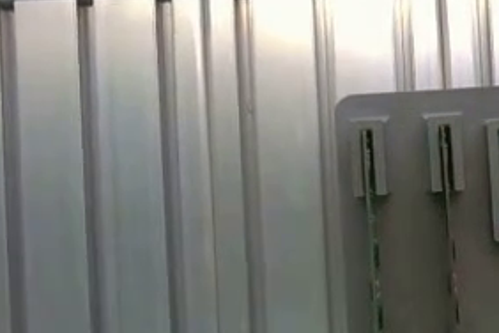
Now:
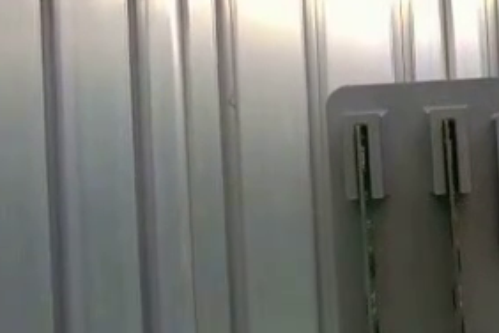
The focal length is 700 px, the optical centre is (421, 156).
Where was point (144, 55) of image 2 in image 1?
[170, 67]
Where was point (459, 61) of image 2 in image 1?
[454, 72]
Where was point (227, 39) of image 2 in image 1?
[245, 53]
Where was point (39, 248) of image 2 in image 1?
[77, 241]
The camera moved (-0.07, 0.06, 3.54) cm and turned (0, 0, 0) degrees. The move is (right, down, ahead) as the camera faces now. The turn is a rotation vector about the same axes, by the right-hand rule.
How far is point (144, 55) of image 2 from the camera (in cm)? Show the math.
In image 1: (170, 67)
Lens distortion: small
With the camera's turn undone = (170, 67) rotated by (0, 0, 0) degrees = (170, 67)
Disparity in x = 170 − 144 = 26 px
Pixels from centre = 170 − 421 = -251 px
Depth = (focal length × move right − pixels from centre × move ahead) / disparity = (700 × (-0.07) − (-251) × 3.54) / 26 = (-49 − (-888.54)) / 26 = 839.54 / 26 = 32.3 cm
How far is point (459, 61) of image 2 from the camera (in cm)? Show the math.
In image 1: (454, 72)
Lens distortion: small
With the camera's turn undone = (454, 72) rotated by (0, 0, 0) degrees = (454, 72)
Disparity in y = 72 − 61 = 11 px
Pixels from centre = 72 − 156 = -84 px
Depth = (focal length × move down − pixels from centre × move ahead) / disparity = (700 × 0.06 − (-84) × 3.54) / 11 = (42 − (-297.36)) / 11 = 339.36 / 11 = 30.9 cm
